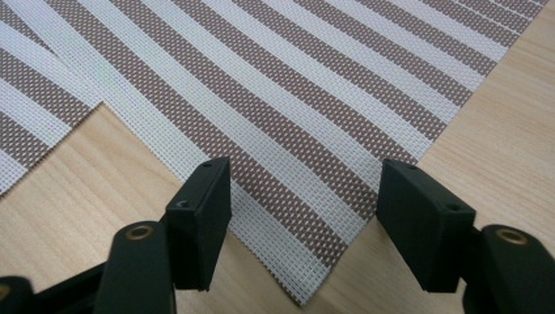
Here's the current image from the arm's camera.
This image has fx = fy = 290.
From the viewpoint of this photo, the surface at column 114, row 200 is 11.2 centimetres away.
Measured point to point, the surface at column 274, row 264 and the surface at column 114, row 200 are 6.8 centimetres apart.
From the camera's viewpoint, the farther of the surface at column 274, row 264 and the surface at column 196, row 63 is the surface at column 196, row 63.
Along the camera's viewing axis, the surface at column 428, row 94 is 13.0 centimetres out.
